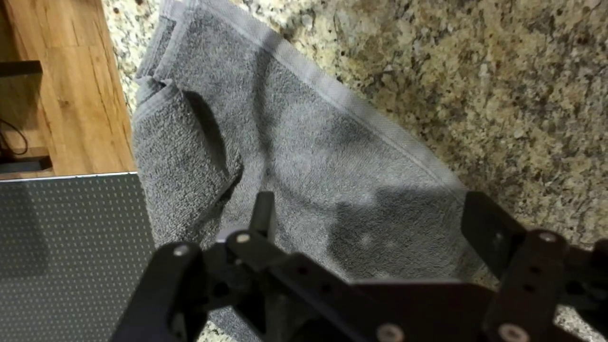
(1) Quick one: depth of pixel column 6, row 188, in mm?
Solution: 1255 mm.
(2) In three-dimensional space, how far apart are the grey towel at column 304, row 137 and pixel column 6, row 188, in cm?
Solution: 141.9 cm.
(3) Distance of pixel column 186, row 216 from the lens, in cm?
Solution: 29.1 cm.
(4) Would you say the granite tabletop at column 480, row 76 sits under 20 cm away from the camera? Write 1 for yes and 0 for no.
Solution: 0
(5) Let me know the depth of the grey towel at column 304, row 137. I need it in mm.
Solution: 338 mm.
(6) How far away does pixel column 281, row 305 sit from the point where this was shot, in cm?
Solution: 9.6 cm.
